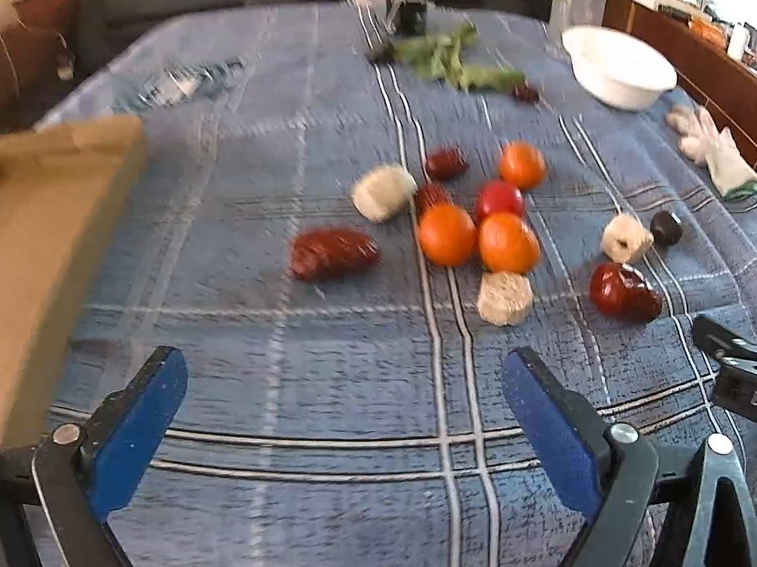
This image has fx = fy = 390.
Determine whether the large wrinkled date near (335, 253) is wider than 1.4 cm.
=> Yes.
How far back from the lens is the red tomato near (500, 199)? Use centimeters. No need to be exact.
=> Around 21 cm.
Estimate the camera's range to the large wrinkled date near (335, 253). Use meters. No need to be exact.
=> 0.19 m from the camera.
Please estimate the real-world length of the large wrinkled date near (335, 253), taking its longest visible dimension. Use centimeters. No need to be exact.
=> Around 4 cm, longest side.
